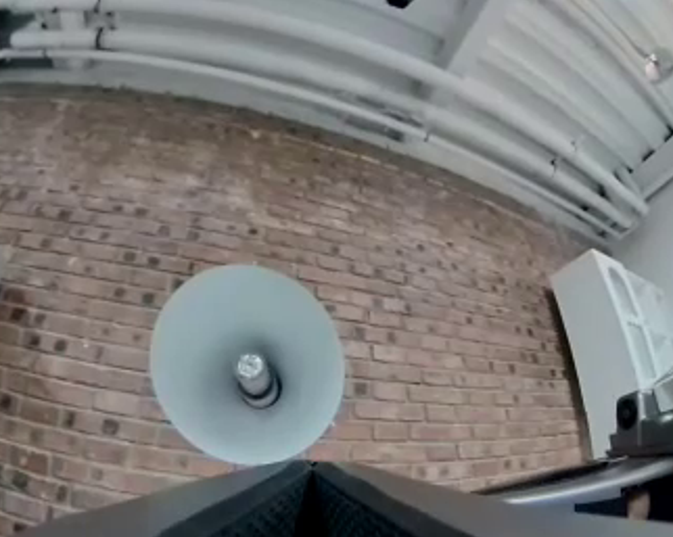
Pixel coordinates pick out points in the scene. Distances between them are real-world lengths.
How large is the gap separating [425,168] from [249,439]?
167.5 centimetres

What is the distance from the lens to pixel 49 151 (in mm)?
903

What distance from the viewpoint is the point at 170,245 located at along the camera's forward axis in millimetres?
888

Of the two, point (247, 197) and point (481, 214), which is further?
point (481, 214)

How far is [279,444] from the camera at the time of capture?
212mm

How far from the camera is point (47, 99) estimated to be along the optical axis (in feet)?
3.419

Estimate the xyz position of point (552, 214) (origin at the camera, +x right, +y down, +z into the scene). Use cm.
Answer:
(152.5, -41.1, 203.8)

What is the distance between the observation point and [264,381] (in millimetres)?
220

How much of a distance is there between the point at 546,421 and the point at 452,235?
0.882 meters

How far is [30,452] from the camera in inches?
18.15

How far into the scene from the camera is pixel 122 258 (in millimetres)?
808

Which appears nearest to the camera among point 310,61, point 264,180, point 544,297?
point 264,180

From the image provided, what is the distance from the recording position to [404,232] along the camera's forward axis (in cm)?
129.4

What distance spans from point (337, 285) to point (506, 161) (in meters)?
1.377

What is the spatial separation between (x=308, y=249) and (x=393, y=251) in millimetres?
346

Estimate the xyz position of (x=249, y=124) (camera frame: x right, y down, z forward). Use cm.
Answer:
(-37.8, -65.7, 134.6)

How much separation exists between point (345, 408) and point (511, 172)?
1667 millimetres

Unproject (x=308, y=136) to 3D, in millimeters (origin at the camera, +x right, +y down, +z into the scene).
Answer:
(-124, -616, 1434)

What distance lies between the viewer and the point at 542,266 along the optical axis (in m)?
1.600

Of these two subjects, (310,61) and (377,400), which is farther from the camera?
(310,61)

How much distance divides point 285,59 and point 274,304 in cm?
137.0

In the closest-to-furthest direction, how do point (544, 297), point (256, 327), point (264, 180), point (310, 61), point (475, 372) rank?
point (256, 327) → point (475, 372) → point (264, 180) → point (310, 61) → point (544, 297)

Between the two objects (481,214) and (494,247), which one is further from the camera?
(481,214)
